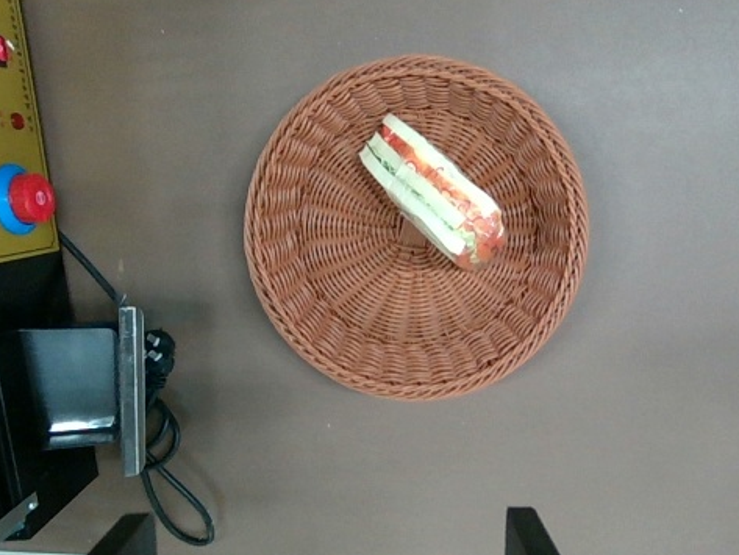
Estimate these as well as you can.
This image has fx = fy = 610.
Input: How distant is the point at [594, 210] from the point at [347, 128]?
[a] 420 millimetres
[b] 239 millimetres
Output: [b]
Input: Guess how far the point at [149, 88] is from the lens.
[a] 856 millimetres
[b] 568 millimetres
[c] 1940 millimetres
[d] 1288 millimetres
Output: [b]
Input: Estimate the camera's range to the point at [285, 169].
[a] 532 millimetres
[b] 292 millimetres
Output: [a]
Input: The point at [594, 210]: less than 230 millimetres from camera?
[a] No
[b] Yes
Output: [a]
Input: I want to know how far the point at [60, 485] is from the camera.
[a] 568 millimetres
[b] 302 millimetres
Output: [a]
Input: Quick one: depth of the point at [347, 128]?
[a] 543 millimetres
[b] 387 millimetres
[c] 764 millimetres
Output: [a]
